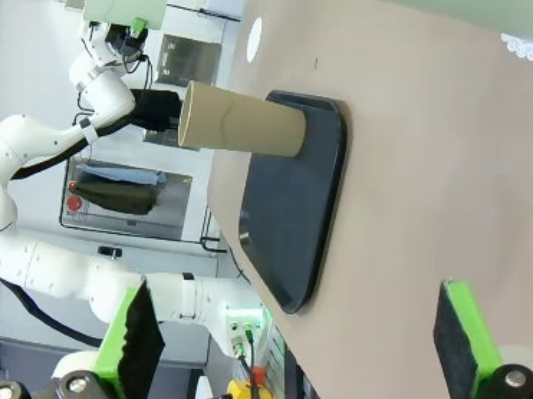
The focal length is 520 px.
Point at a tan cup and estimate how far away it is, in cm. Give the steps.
Position in the image: (220, 119)
Edges: (238, 149), (247, 96)
Size in the image = √((247 − 238)² + (149 − 96)²) = 54 px
Actual size ≈ 6.8 cm
Distance = focal length × actual size / size in the image = 520 × 6.8 / 54 = 65.5 cm
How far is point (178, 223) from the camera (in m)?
4.571
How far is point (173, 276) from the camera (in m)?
1.105
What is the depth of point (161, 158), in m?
4.443
